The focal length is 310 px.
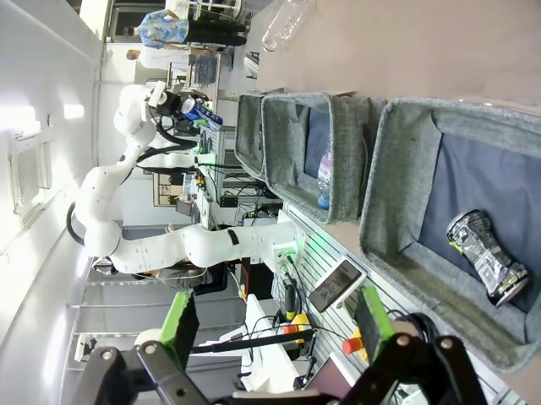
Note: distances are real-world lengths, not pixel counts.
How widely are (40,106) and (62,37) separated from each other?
3.319 feet

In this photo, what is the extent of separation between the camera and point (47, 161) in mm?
2731

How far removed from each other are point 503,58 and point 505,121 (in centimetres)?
12.2

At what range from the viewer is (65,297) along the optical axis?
3.113 meters

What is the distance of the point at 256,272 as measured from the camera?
2401 millimetres

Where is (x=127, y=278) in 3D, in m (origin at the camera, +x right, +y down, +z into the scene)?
(-2.094, 1.032, 4.039)

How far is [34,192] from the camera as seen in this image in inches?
96.75

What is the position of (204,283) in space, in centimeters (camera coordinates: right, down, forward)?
(-68.9, 79.5, 308.8)

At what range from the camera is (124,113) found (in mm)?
864

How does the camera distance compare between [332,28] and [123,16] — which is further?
[123,16]

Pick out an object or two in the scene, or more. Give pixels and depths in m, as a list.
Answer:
- black can (486, 255): 0.264 m

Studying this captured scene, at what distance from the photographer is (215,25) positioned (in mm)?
3526

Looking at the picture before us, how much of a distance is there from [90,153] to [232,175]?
3.442 m

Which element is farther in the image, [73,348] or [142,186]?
[142,186]

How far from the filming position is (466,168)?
324 millimetres

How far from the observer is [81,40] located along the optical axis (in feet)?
11.011

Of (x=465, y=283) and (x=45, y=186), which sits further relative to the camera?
(x=45, y=186)

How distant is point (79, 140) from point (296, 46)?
4.314 metres
